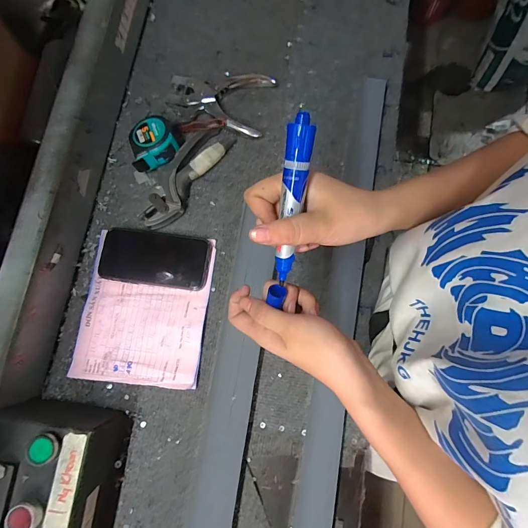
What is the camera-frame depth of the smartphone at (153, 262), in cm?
45.4
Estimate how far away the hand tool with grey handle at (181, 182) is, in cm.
47.1
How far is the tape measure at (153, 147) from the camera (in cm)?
47.4
